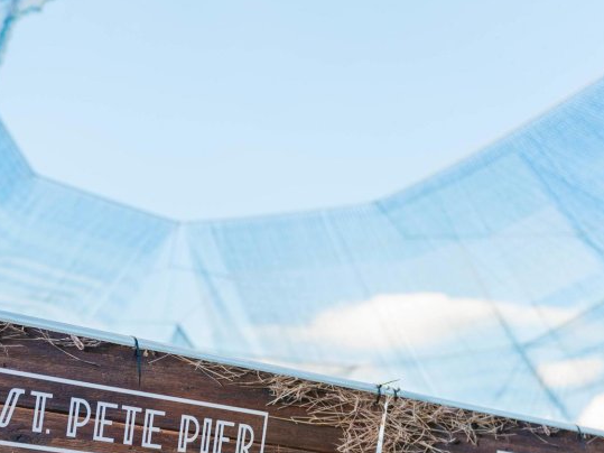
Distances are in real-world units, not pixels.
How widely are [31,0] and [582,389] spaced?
3.80 meters

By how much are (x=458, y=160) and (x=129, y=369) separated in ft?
14.1

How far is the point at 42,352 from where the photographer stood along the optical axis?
7.58ft

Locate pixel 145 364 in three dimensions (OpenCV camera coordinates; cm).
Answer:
(-34, 30, 248)

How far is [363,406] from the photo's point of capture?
2897 millimetres

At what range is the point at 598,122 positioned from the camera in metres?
6.03

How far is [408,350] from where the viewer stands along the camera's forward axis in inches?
275

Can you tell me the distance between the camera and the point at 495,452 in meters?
3.22

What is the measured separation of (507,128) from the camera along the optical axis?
667 cm

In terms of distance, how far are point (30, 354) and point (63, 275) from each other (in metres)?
4.51

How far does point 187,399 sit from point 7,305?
4.35m

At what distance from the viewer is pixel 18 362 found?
2.27 meters

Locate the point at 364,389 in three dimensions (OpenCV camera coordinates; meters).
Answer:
(0.15, 0.40, 2.90)

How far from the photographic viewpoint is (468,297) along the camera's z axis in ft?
22.4

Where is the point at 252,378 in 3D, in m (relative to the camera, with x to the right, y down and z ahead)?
(-0.11, 0.35, 2.68)

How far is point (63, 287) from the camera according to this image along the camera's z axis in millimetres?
6804
